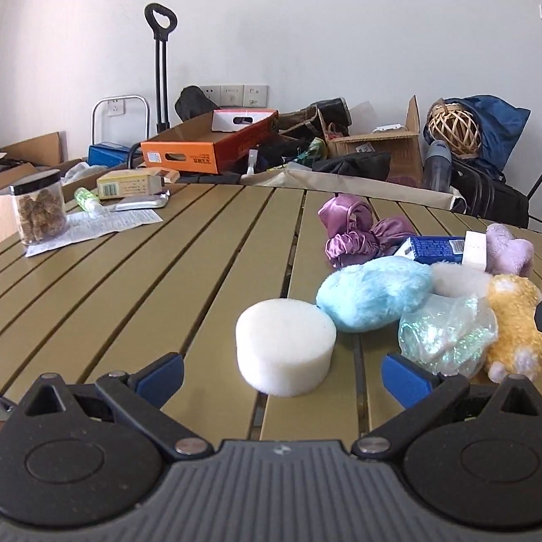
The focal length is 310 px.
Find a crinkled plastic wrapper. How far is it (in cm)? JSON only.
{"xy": [446, 336], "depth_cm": 15.9}
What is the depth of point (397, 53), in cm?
83.7
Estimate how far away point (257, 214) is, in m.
0.455
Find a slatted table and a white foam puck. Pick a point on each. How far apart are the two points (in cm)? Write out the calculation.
Slatted table: at (119, 284), depth ≈ 27.2 cm
White foam puck: at (286, 347), depth ≈ 17.1 cm
Gap in the image plane ≈ 16.4 cm
Depth gap = 27.2 - 17.1 = 10.1 cm
Total distance = √(gap in the image plane² + depth gap²) = √(16.4² + 10.1²) = 19.3 cm
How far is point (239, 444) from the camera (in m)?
0.060
